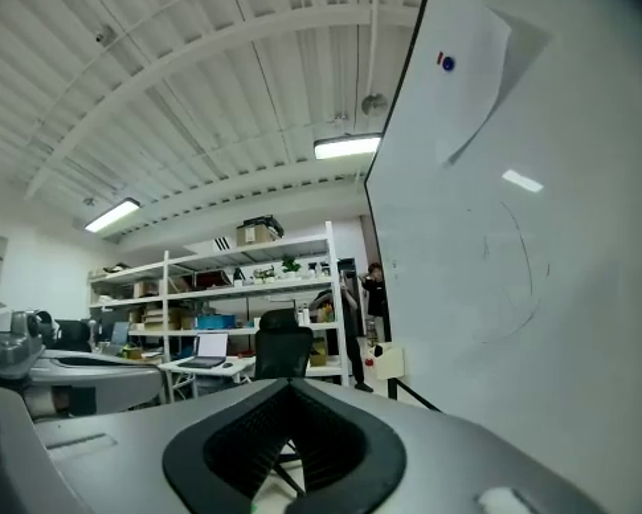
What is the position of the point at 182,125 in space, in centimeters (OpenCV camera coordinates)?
(-125.3, -130.6, 146.4)

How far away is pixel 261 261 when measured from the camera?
248.8cm

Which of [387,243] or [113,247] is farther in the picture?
[113,247]

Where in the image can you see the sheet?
[475,65]

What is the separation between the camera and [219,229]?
109.35 inches

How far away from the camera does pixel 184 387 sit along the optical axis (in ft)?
5.22

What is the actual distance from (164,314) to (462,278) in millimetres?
2489

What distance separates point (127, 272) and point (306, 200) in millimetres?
2684

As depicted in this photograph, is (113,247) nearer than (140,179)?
No

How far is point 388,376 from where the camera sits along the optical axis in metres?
0.62

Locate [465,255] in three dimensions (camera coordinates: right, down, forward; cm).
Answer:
(28.7, -1.0, 36.4)

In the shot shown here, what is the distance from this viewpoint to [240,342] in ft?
9.62

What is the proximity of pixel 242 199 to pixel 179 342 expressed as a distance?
2400 millimetres

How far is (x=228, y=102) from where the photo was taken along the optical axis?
1.42m

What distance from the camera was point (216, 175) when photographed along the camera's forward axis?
226.7 centimetres

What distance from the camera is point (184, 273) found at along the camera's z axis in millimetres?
2432

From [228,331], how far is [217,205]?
2057 millimetres

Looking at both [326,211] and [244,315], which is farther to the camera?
[244,315]
